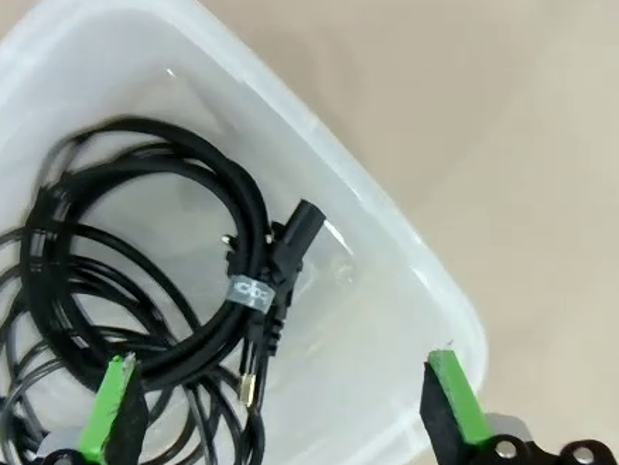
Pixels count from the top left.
**How far back from the lens is the point at (488, 246)? Measure in cm. A rough figure will do. Return JSON.**
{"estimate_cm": 30}

**i need the depth for the point at (214, 211)
Measure in cm. A rough figure will do. Return JSON.**
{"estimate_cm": 27}

**camera to the point at (293, 243) distance pls
Measure in cm. A rough figure will do. Return JSON.**
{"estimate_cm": 21}

**I'm wondering how far the point at (533, 125) is from the point at (214, 211). Measure in cm. A rough figure will do. Return JSON.**
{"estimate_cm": 19}

**Based on this photo, what's the distance between the point at (259, 387) and the point at (455, 201)? Measure in cm. A rough figure will do. Return JSON.**
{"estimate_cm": 15}

**what depth is the point at (533, 125) at
Measure in cm. A rough figure will do. Return JSON.**
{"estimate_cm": 28}

